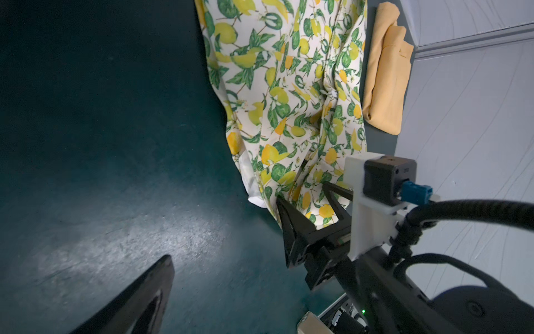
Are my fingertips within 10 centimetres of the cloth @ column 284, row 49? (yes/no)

No

